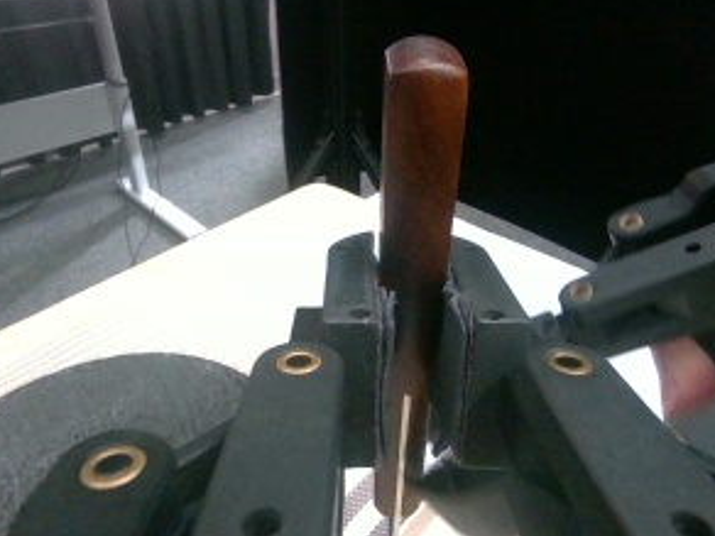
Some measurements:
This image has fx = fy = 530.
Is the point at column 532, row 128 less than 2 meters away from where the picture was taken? Yes
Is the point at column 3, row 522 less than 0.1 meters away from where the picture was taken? No
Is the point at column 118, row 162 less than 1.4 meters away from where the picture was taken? No
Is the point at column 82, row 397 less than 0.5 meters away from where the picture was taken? Yes
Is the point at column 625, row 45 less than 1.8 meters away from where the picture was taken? Yes
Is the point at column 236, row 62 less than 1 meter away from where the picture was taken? No
